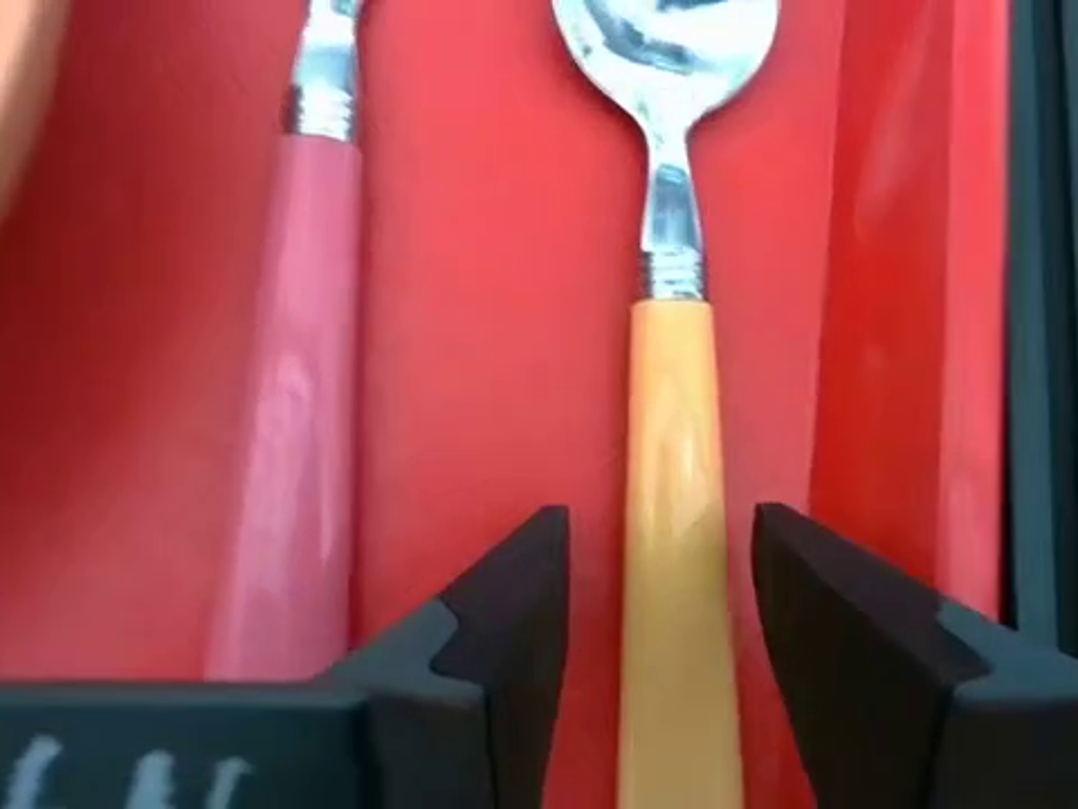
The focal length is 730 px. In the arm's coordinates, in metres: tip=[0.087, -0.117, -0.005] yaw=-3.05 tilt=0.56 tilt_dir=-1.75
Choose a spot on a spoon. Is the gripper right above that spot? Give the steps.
Spoon: at (665, 338)
Where the gripper would land: (657, 528)
Gap right in the picture ≈ 0.001 m
Gap up in the picture ≈ 0.028 m
Picture right, in the arm's axes = (cos(yaw), sin(yaw)) = (cos(-3.05), sin(-3.05)) = (-0.996, -0.091)
Picture up, in the arm's axes = (-sin(yaw), cos(yaw)) = (0.091, -0.996)
Move = gap right · picture right + gap up · picture up = 0.001 · (-0.996, -0.091) + 0.028 · (0.091, -0.996) = (0.002, -0.028) m
New position = tip + move = (0.087, -0.117) + (0.002, -0.028) = (0.089, -0.145) m
Length of the move = √(0.002² + (-0.028)²) = 0.028 m
Lined up (within 0.02 m)? 0.028 ≥ 0.02, so no
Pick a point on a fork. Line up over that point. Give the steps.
Fork: at (293, 338)
Where the gripper would land: (657, 528)
Gap right in the picture ≈ -0.054 m
Gap up in the picture ≈ 0.025 m
Picture right, in the arm's axes = (cos(yaw), sin(yaw)) = (cos(-3.05), sin(-3.05)) = (-0.996, -0.091)
Picture up, in the arm's axes = (-sin(yaw), cos(yaw)) = (0.091, -0.996)
Move = gap right · picture right + gap up · picture up = -0.054 · (-0.996, -0.091) + 0.025 · (0.091, -0.996) = (0.056, -0.020) m
New position = tip + move = (0.087, -0.117) + (0.056, -0.020) = (0.143, -0.137) m
Length of the move = √(0.056² + (-0.020)²) = 0.059 m
Lined up before the move (within 0.02 m)? 0.059 ≥ 0.02, so no
